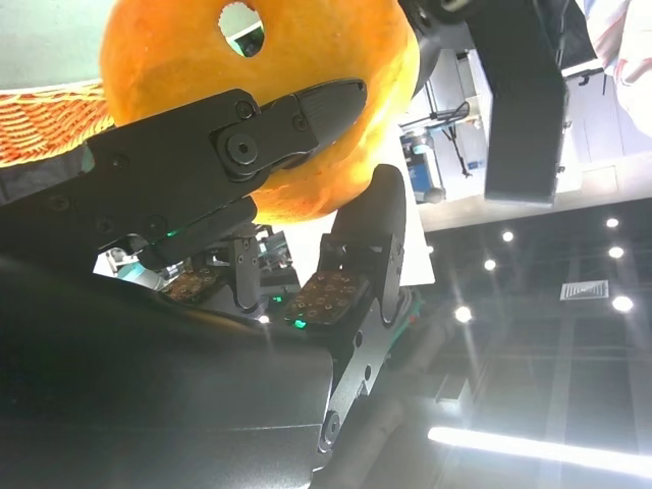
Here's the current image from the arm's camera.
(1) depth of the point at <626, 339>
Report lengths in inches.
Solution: 120.5 inches
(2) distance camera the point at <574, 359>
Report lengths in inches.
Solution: 123.1 inches
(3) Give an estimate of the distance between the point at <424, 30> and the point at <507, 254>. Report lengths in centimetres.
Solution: 518.9 centimetres
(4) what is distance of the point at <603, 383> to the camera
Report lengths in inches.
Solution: 111.1 inches
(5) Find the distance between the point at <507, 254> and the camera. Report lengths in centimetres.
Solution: 490.7 centimetres
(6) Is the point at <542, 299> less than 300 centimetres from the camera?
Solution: nope
